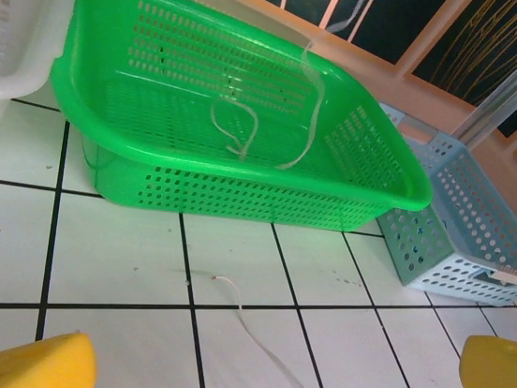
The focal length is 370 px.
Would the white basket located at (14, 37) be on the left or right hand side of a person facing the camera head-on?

right

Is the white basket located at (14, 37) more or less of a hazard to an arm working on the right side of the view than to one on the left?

less

